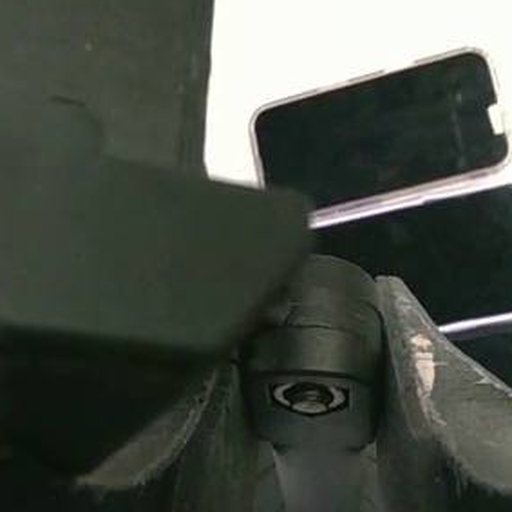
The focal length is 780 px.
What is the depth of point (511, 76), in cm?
44.8
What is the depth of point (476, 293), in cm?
42.8
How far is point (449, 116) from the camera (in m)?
0.448
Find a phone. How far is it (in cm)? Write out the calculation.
Location: (362, 142)
Edges: (260, 172), (496, 104)
Size in pixels = √((496 - 260)² + (172 - 104)²) = 246 px
True size ≈ 14.6 cm
Distance from the camera = focal length · true size / size in pixels = 780 · 14.6 / 246 = 46.3 cm
